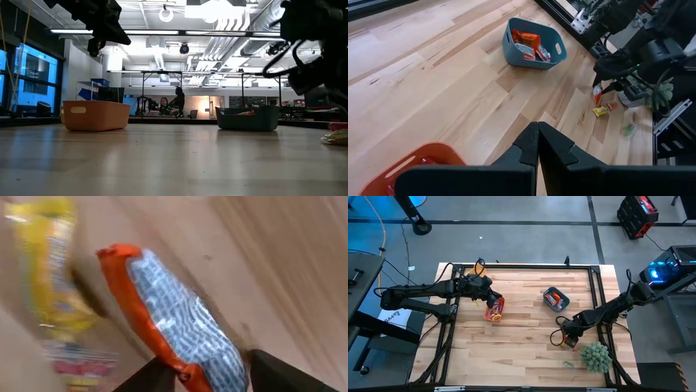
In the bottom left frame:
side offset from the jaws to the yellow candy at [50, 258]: 6 centimeters to the left
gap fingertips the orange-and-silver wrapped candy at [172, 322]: 3 centimeters
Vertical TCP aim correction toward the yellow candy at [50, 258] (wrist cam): up
